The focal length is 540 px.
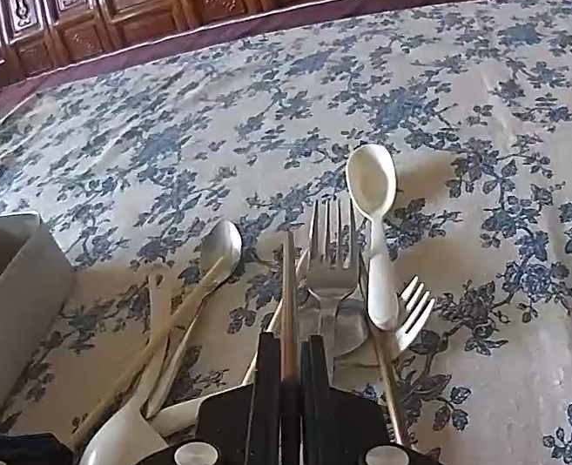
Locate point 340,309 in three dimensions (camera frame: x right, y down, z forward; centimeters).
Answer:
(2.8, 4.0, 27.3)

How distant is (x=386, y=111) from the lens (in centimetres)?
43.5

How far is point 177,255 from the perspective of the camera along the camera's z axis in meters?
0.35

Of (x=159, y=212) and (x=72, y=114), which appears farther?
(x=72, y=114)

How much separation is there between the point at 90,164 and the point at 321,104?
0.798 feet

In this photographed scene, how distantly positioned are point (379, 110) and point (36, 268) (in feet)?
0.97

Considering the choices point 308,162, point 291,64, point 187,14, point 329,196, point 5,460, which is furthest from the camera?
point 187,14

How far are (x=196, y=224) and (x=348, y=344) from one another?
17.1 centimetres

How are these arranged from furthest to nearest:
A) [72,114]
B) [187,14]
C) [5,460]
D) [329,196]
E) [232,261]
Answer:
[187,14] > [72,114] > [329,196] > [232,261] > [5,460]

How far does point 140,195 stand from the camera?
1.442 ft

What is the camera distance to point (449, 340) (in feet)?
0.79

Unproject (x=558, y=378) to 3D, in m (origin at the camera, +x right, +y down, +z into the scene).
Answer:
(0.117, 0.063, 0.204)

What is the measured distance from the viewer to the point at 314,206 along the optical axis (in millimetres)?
350

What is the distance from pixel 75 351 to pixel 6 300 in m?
0.05

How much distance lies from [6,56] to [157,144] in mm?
1491

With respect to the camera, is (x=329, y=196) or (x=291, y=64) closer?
(x=329, y=196)

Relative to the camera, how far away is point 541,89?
395mm

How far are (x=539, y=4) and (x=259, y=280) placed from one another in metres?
0.50

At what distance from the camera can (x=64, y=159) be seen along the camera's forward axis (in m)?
0.56

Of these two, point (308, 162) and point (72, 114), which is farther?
point (72, 114)

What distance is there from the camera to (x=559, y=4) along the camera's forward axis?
0.54 meters

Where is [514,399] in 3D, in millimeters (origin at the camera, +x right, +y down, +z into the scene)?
(96, 71, 205)

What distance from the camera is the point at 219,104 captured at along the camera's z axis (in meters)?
0.55
